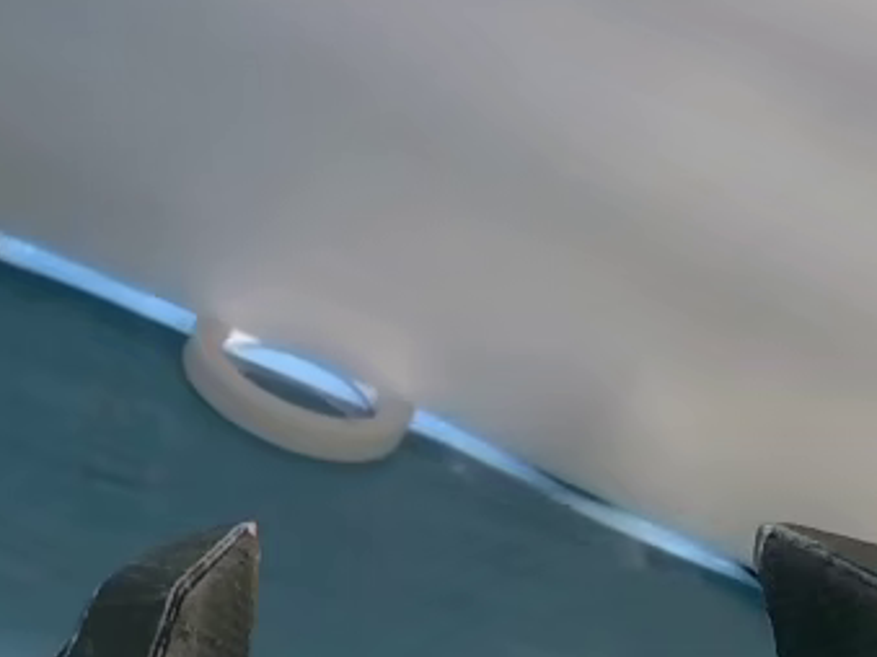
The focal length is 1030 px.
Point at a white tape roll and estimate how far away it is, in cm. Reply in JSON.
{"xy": [332, 438], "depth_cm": 40.4}
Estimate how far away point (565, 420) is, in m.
0.448
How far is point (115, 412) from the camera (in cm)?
36.5
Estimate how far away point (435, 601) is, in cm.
35.2
